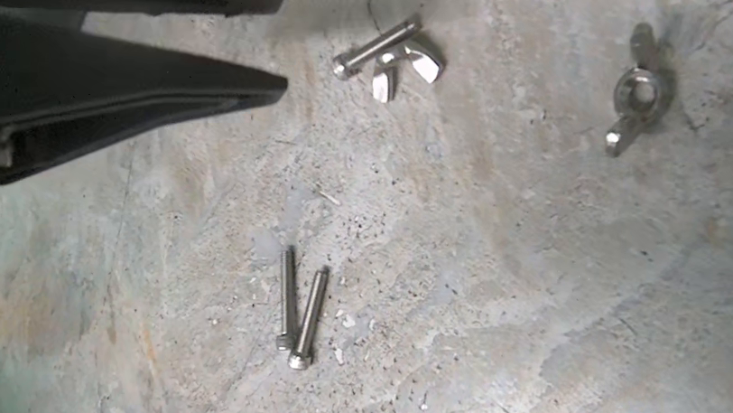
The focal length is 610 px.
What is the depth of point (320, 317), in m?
0.228
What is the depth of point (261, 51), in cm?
25.0
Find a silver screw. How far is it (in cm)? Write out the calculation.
Pixel: (301, 357)
Opposite edges: (298, 369), (328, 270)
Size in the image = sqrt((328 - 298)^2 + (369 - 270)^2) = 103 px
Real size ≈ 3.7 cm
Distance from the camera = focal length * real size / size in the image = 610 * 3.7 / 103 = 21.9 cm
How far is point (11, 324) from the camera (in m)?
0.445
